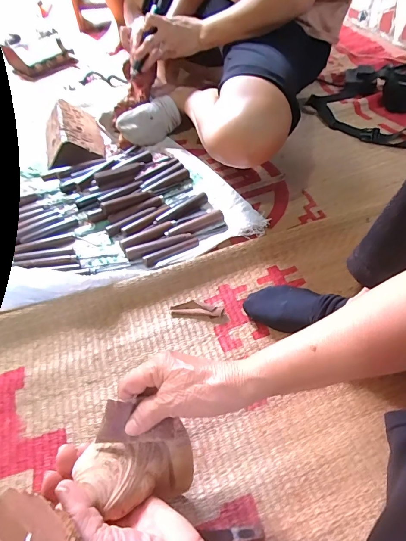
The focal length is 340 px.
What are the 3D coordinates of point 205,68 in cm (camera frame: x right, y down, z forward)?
(0.6, -54.4, 90.2)

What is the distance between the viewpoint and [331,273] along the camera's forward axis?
1.790 feet

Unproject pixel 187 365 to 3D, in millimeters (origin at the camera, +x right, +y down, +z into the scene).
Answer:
(-14, 85, 301)

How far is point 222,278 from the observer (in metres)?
0.55

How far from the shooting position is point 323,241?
58.2cm

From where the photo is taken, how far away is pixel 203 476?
1.282 feet

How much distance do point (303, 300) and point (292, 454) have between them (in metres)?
0.19

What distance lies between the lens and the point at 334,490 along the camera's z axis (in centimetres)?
37.2

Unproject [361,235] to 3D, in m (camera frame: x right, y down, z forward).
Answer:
(0.282, -0.062, 0.595)

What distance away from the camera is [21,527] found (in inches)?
8.76

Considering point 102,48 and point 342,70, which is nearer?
point 342,70

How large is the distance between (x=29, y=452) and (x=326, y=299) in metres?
0.42

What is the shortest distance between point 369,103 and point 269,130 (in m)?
0.51

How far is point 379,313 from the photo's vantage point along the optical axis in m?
0.27

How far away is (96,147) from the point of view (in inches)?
29.58

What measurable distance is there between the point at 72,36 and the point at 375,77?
981 mm

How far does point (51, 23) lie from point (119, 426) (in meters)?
1.48

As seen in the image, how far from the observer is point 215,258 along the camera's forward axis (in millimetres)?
554

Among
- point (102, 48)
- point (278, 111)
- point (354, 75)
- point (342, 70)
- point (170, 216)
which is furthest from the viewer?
point (102, 48)

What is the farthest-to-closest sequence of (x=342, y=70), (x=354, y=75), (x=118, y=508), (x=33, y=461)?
(x=342, y=70) > (x=354, y=75) > (x=33, y=461) > (x=118, y=508)

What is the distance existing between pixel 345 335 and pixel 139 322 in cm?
32.4

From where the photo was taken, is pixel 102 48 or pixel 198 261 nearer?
pixel 198 261
